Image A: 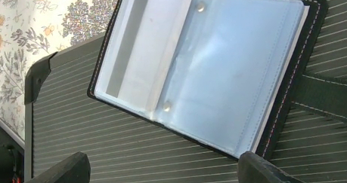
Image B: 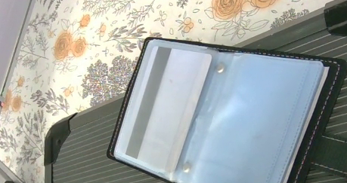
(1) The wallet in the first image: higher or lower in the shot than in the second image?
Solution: higher
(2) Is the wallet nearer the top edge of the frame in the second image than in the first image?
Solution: no
